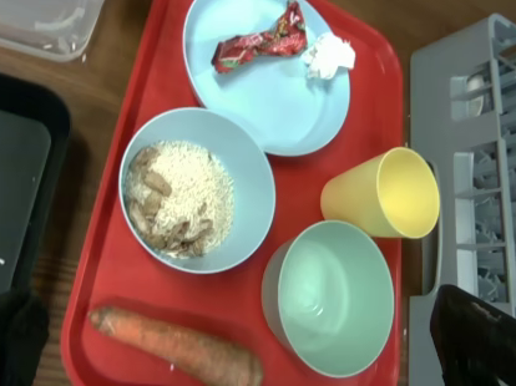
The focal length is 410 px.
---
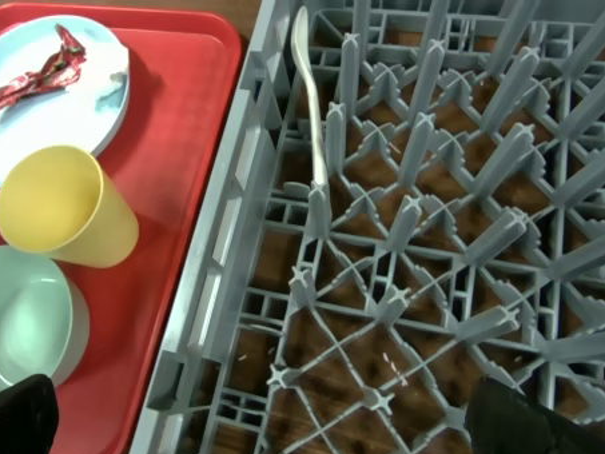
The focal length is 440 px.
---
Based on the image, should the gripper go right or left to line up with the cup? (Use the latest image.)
Left.
